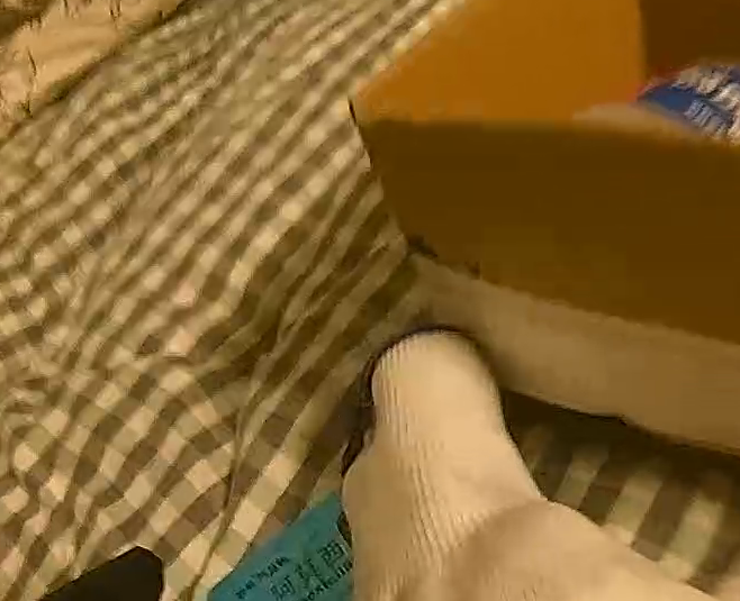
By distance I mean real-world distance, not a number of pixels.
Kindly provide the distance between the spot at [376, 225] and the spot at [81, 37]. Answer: about 0.304 m
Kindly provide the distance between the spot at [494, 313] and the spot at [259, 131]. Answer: about 0.222 m
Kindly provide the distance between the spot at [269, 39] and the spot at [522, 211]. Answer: about 0.351 m
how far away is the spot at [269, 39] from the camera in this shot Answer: about 0.431 m
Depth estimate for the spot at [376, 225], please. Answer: about 0.290 m
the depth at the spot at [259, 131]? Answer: about 0.344 m
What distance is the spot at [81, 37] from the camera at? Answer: about 0.437 m
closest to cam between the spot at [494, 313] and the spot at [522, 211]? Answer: the spot at [522, 211]
